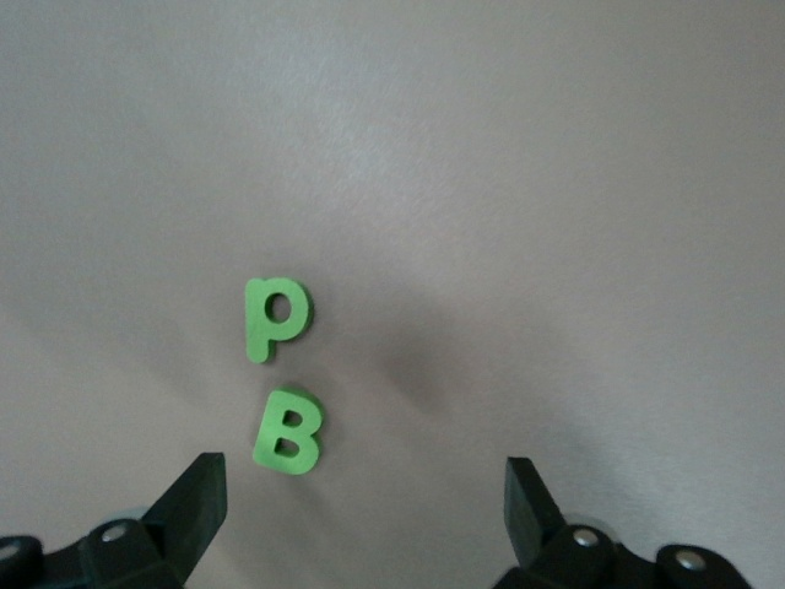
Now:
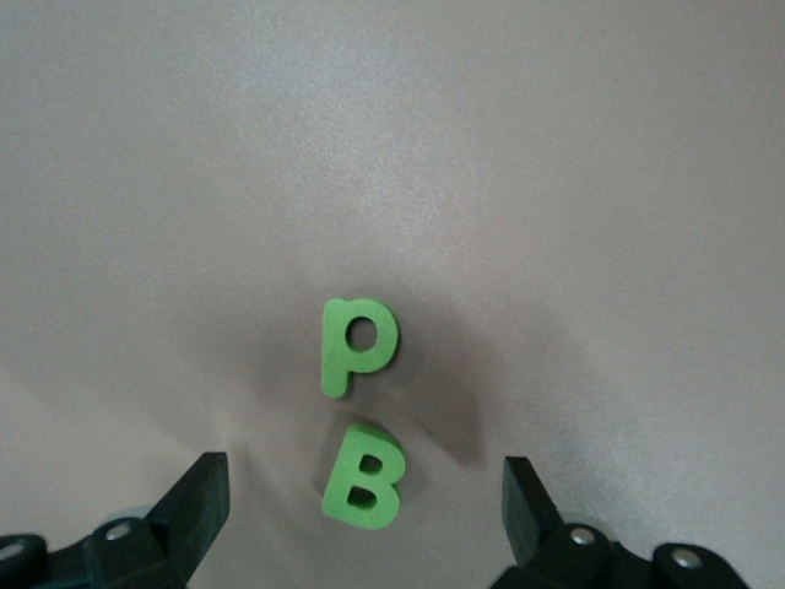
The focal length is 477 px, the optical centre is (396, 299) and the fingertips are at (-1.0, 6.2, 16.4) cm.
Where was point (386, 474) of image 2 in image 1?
[306, 426]
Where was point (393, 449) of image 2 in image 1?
[310, 405]
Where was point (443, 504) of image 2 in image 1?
[359, 452]
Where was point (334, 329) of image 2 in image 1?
[255, 303]
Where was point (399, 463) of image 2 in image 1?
[316, 416]
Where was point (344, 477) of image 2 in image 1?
[270, 431]
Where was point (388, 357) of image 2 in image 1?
[300, 327]
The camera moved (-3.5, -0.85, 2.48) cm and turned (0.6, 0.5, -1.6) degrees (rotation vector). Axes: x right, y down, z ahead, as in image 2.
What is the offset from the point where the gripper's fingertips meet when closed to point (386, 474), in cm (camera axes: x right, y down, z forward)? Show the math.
Same point in image 1: (306, 426)
Lens distortion: small
With the camera's turn undone = (306, 426) rotated by (-0.6, -0.5, 1.6) degrees = (298, 429)
Disparity in x = 298 - 386 = -88 px
Pixels from centre = 298 - 396 = -98 px
Depth = (focal length * move right - pixels from centre * move ahead) / disparity = (477 * (-3.5) - (-98) * 2.48) / (-88) = (-1669.5 - (-243.04)) / (-88) = -1426.46 / (-88) = 16.2 cm
Right of the camera = (x - centre x) * depth / focal length = (386 - 396) * 16.2 / 477 = -0.3 cm
Down from the camera = (y - centre y) * depth / focal length = (474 - 299) * 16.2 / 477 = 5.9 cm
Offset = (right, down, depth) - fingertips = (-0.3, 5.9, 16.2) - (-1.0, 6.2, 16.4) = (0.7, -0.3, -0.2) cm
Is that point where the fingertips would close? yes
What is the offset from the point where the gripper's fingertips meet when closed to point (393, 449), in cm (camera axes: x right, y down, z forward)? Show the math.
Same point in image 1: (310, 405)
Lens distortion: small
With the camera's turn undone = (310, 405) rotated by (-0.6, -0.5, 1.6) degrees = (302, 408)
Disparity in x = 302 - 393 = -91 px
Pixels from centre = 302 - 396 = -94 px
Depth = (focal length * move right - pixels from centre * move ahead) / disparity = (477 * (-3.5) - (-94) * 2.48) / (-91) = (-1669.5 - (-233.12)) / (-91) = -1436.38 / (-91) = 15.8 cm
Right of the camera = (x - centre x) * depth / focal length = (393 - 396) * 15.8 / 477 = -0.1 cm
Down from the camera = (y - centre y) * depth / focal length = (449 - 299) * 15.8 / 477 = 5.0 cm
Offset = (right, down, depth) - fingertips = (-0.1, 5.0, 15.8) - (-1.0, 6.2, 16.4) = (0.9, -1.2, -0.6) cm
Is that point where the fingertips would close? maybe
